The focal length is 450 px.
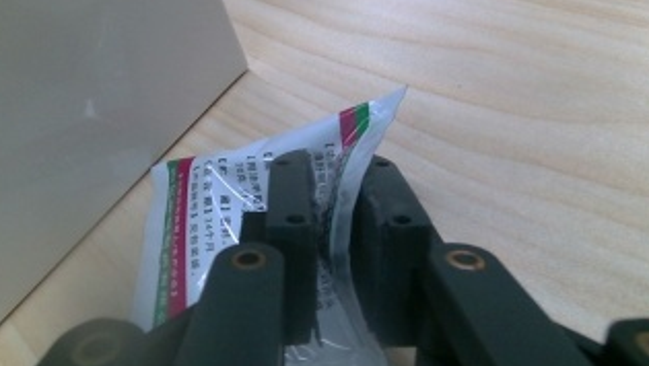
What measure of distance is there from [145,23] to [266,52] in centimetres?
5.4

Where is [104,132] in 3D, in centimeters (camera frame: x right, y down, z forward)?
(-6.1, -1.4, 11.8)

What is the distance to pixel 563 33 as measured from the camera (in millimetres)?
142

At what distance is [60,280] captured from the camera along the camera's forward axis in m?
0.126

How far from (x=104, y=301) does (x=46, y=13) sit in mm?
76

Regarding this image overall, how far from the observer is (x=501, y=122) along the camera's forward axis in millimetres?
130

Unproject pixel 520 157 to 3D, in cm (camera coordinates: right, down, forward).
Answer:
(5.2, -0.7, 12.4)

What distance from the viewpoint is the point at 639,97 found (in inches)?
5.01

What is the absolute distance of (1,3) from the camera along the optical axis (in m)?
0.084

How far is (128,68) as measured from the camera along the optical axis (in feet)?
0.378

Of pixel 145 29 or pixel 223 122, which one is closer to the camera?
pixel 145 29

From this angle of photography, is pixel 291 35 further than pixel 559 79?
Yes

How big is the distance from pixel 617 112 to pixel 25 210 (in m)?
0.159

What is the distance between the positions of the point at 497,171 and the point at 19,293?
0.136 metres

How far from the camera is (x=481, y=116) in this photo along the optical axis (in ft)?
0.434

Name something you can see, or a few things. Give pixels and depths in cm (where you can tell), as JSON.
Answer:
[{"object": "box", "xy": [9, 101], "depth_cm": 9.4}, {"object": "sachet", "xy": [205, 225]}]

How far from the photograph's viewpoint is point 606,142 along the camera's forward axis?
122 mm

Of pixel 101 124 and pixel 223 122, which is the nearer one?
pixel 101 124
